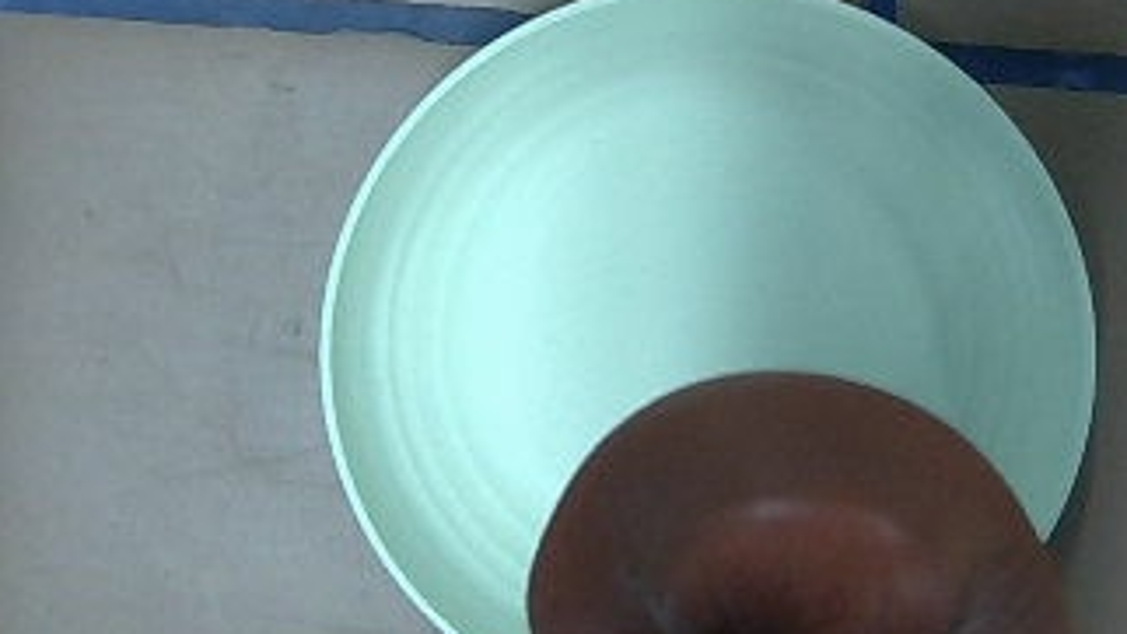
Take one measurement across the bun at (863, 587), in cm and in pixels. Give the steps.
Actual span ≈ 5.9 cm
Edges: (529, 605), (1060, 577)
Apparent span = √((1060 - 529)² + (605 - 577)²) = 532 px
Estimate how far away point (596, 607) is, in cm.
17.2
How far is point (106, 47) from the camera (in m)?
0.435
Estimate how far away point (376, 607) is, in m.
0.458
